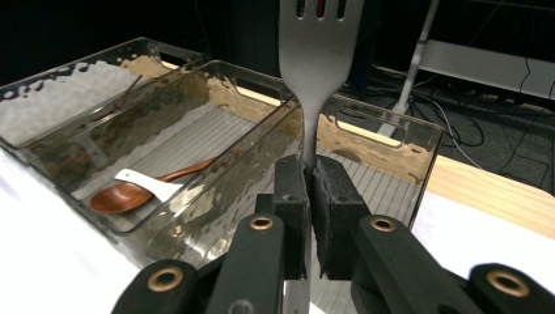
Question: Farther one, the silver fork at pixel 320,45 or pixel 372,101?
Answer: Pixel 372,101

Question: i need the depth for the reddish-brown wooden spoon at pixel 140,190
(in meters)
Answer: Roughly 0.315 meters

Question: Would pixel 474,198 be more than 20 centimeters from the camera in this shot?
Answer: Yes

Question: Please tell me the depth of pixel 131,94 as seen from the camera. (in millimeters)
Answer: Roughly 353 millimeters

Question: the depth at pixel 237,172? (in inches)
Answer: Roughly 11.4 inches

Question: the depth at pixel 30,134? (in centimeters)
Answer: Roughly 40.6 centimeters

